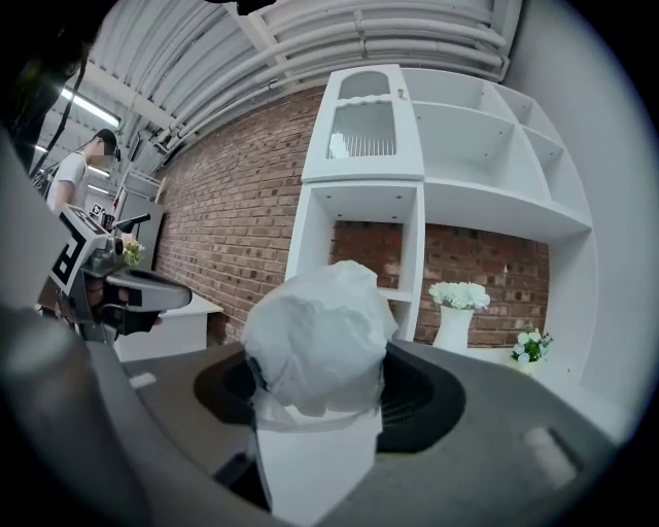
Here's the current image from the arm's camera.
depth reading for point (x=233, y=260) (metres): 0.824
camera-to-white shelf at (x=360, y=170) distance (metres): 0.324
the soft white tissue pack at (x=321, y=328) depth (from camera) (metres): 0.079
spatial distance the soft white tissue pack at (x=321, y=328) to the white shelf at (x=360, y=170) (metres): 0.356
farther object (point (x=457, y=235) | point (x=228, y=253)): point (x=228, y=253)
